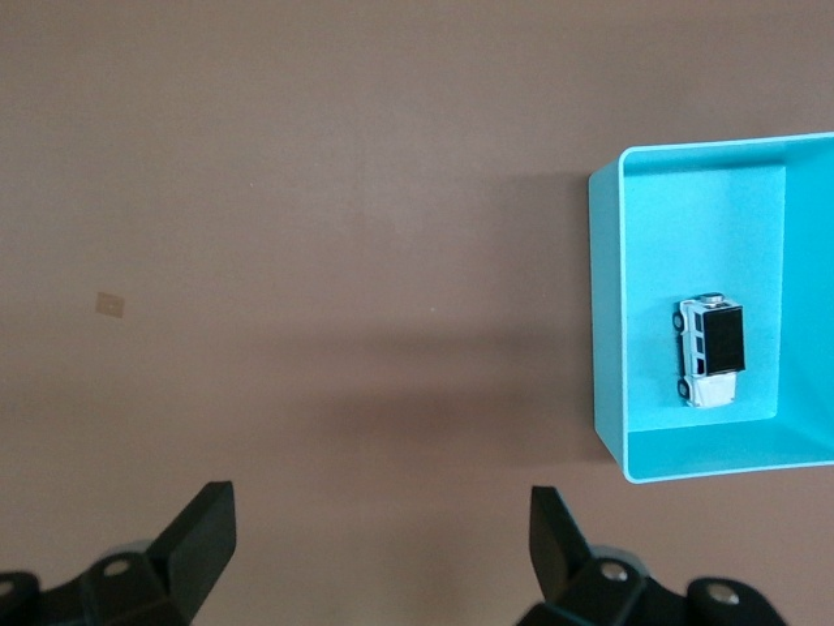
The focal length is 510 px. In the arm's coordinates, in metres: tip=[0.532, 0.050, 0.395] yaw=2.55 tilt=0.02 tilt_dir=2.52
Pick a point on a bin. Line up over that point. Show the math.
Bin: pixel (606, 326)
Spot straight below the gripper: (398, 326)
Gap right in the picture ≈ 0.215 m
Gap up in the picture ≈ 0.003 m
Picture right, in the arm's axes = (cos(yaw), sin(yaw)) = (cos(2.55), sin(2.55)) = (-0.830, 0.558)
Picture up, in the arm's axes = (-sin(yaw), cos(yaw)) = (-0.558, -0.830)
Move = gap right * picture right + gap up * picture up = 0.215 * (-0.830, 0.558) + 0.003 * (-0.558, -0.830) = (-0.180, 0.117) m
Goal = tip + move = (0.532, 0.050) + (-0.180, 0.117) = (0.352, 0.167) m
Length of the move = sqrt((-0.180)^2 + 0.117^2) = 0.215 m
Lined up already (within 0.02 m)? 0.215 >= 0.02, so no
